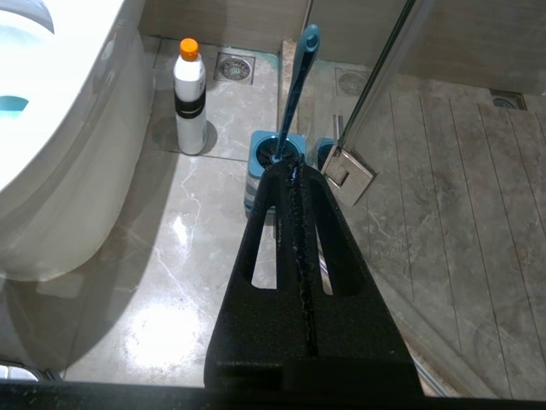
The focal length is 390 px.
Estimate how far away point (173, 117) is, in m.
0.91
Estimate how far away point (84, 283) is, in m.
0.71
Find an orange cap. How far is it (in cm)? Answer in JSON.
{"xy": [188, 46], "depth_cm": 66.7}
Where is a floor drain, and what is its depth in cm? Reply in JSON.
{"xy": [234, 70], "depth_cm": 101.8}
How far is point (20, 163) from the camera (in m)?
0.39
